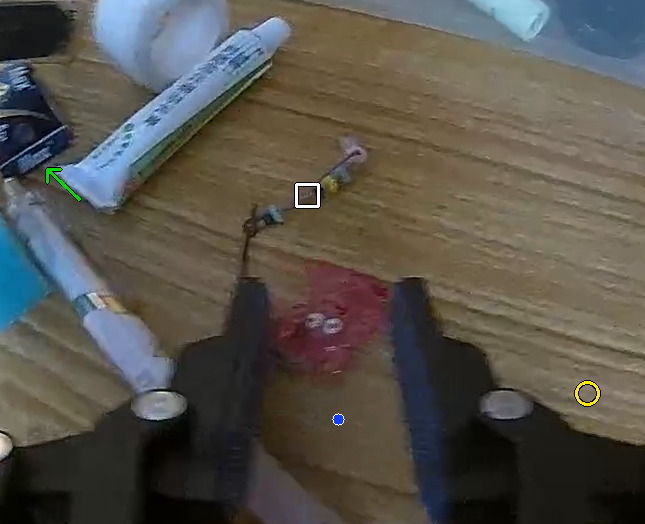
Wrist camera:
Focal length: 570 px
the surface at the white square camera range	152 mm
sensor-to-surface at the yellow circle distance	120 mm
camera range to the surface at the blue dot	122 mm
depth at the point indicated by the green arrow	161 mm
